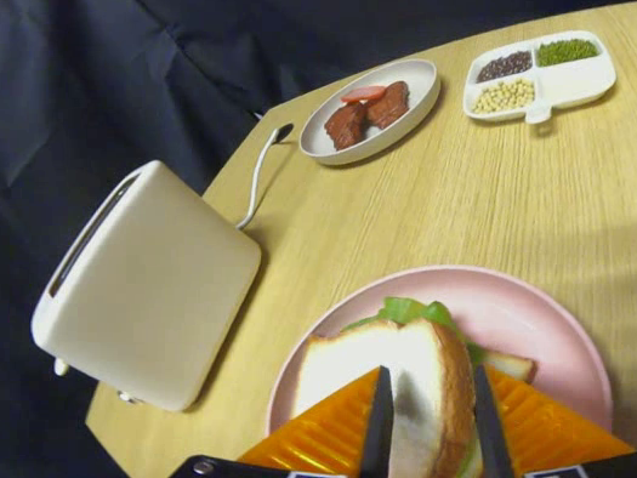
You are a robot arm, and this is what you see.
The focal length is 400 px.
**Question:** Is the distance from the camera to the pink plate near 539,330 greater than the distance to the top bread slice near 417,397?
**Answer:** yes

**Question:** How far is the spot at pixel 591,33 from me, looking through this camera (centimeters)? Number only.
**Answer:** 31.1

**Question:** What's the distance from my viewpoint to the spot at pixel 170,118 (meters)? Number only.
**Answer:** 0.992

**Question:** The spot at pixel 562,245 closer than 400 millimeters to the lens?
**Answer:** yes

